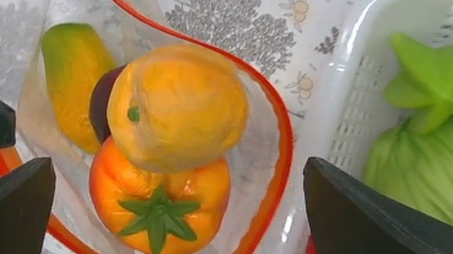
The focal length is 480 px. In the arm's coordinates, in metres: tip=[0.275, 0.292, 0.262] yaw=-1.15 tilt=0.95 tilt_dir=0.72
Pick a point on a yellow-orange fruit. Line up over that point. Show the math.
Yellow-orange fruit: pixel (178, 106)
Spot straight below the gripper: (304, 138)
Gap right in the image ≈ -0.018 m
Gap up in the image ≈ 0.020 m
Image right, in the arm's axes = (cos(yaw), sin(yaw)) = (cos(-1.15), sin(-1.15)) = (0.408, -0.913)
Image up, in the arm's axes = (-sin(yaw), cos(yaw)) = (0.913, 0.408)
Move = gap right * image right + gap up * image up = -0.018 * (0.408, -0.913) + 0.020 * (0.913, 0.408) = (0.011, 0.025) m
Target = tip + move = (0.275, 0.292) + (0.011, 0.025) = (0.286, 0.317) m
Length of the move = sqrt(0.011^2 + 0.025^2) = 0.027 m
Lined up before the move (within 0.02 m)? 0.027 >= 0.02, so no
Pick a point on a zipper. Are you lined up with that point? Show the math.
Zipper: pixel (285, 131)
Spot straight below the gripper: (304, 138)
Gap right in the image ≈ 0.015 m, after correcting for the viewing angle (in raw pixels, the point is left of the landing spot)
Gap up in the image ≈ 0.009 m
Image right, in the arm's axes = (cos(yaw), sin(yaw)) = (cos(-1.15), sin(-1.15)) = (0.408, -0.913)
Image up, in the arm's axes = (-sin(yaw), cos(yaw)) = (0.913, 0.408)
Move = gap right * image right + gap up * image up = 0.015 * (0.408, -0.913) + 0.009 * (0.913, 0.408) = (0.014, -0.010) m
Target = tip + move = (0.275, 0.292) + (0.014, -0.010) = (0.289, 0.282) m
Length of the move = sqrt(0.014^2 + (-0.010)^2) = 0.017 m
Lined up (within 0.02 m)? 0.017 < 0.02, so yes
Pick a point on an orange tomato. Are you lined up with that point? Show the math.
Orange tomato: pixel (158, 203)
Spot straight below the gripper: (304, 138)
Gap right in the image ≈ -0.047 m
Gap up in the image ≈ -0.027 m
Image right, in the arm's axes = (cos(yaw), sin(yaw)) = (cos(-1.15), sin(-1.15)) = (0.408, -0.913)
Image up, in the arm's axes = (-sin(yaw), cos(yaw)) = (0.913, 0.408)
Move = gap right * image right + gap up * image up = -0.047 * (0.408, -0.913) + (-0.027) * (0.913, 0.408) = (-0.044, 0.032) m
Target = tip + move = (0.275, 0.292) + (-0.044, 0.032) = (0.231, 0.324) m
Length of the move = sqrt((-0.044)^2 + 0.032^2) = 0.054 m
Lined up (within 0.02 m)? 0.054 >= 0.02, so no
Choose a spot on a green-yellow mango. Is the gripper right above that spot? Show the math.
Green-yellow mango: pixel (74, 70)
Spot straight below the gripper: (304, 138)
Gap right in the image ≈ -0.156 m
Gap up in the image ≈ 0.051 m
Image right, in the arm's axes = (cos(yaw), sin(yaw)) = (cos(-1.15), sin(-1.15)) = (0.408, -0.913)
Image up, in the arm's axes = (-sin(yaw), cos(yaw)) = (0.913, 0.408)
Move = gap right * image right + gap up * image up = -0.156 * (0.408, -0.913) + 0.051 * (0.913, 0.408) = (-0.017, 0.163) m
Target = tip + move = (0.275, 0.292) + (-0.017, 0.163) = (0.258, 0.455) m
Length of the move = sqrt((-0.017)^2 + 0.163^2) = 0.164 m
Lined up (within 0.02 m)? 0.164 >= 0.02, so no
